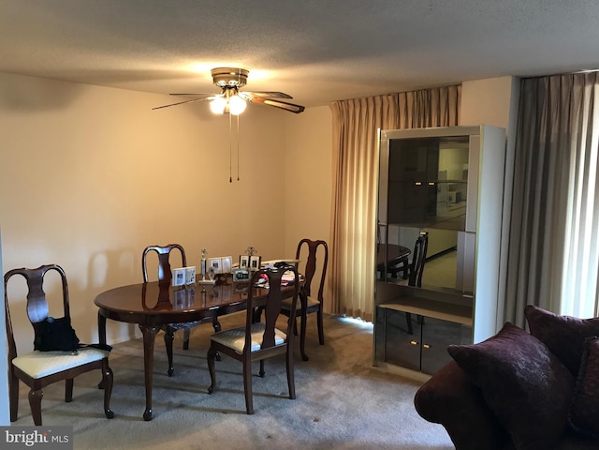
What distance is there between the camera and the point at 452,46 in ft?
9.23

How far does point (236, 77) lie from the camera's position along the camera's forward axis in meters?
3.44

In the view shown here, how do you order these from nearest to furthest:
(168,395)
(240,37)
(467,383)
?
(467,383) → (240,37) → (168,395)

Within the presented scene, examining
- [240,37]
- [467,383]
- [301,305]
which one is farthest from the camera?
[301,305]

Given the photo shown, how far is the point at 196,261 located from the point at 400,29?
3.28 meters

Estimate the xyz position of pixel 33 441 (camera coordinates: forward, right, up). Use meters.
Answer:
(2.62, -1.47, -1.19)

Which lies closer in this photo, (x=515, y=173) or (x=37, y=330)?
(x=37, y=330)

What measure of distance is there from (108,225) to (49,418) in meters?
1.77

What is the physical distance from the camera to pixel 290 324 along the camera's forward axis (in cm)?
337

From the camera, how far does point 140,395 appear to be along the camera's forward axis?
3412mm

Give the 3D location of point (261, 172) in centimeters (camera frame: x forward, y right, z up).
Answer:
(557, -44, 61)

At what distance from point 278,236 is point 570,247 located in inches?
127

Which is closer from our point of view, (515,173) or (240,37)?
(240,37)

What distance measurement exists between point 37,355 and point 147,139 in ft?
7.44

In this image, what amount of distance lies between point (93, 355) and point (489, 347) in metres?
2.33

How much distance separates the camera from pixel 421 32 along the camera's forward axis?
2.53 meters

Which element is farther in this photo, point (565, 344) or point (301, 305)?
point (301, 305)

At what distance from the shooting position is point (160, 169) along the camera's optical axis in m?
4.64

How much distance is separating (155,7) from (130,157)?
2.43 m

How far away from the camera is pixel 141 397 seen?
11.0 feet

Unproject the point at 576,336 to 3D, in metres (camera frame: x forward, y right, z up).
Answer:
(2.34, 1.36, -0.55)

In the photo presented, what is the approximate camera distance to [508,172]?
3.73m

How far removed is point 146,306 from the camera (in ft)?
10.3
